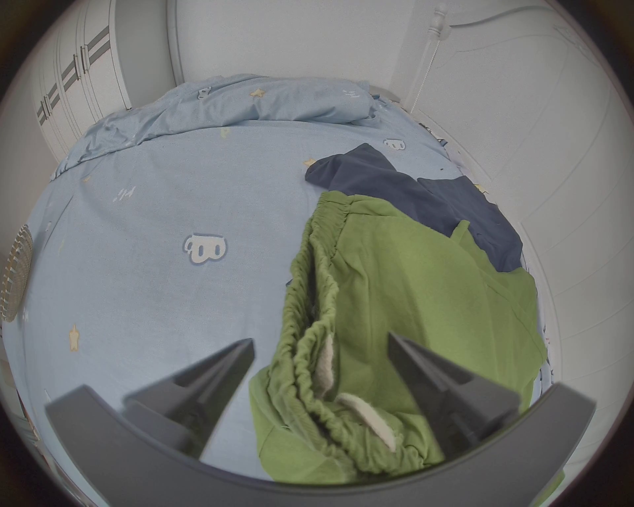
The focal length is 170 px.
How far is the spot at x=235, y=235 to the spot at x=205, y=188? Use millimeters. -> 100 mm
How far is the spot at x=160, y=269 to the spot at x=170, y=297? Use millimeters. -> 38 mm
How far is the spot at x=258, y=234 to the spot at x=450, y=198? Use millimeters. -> 331 mm
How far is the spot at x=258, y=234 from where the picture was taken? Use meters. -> Around 0.176 m.
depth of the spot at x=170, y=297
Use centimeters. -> About 13.1 cm.
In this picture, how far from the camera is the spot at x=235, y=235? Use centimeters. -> 17.2 cm.
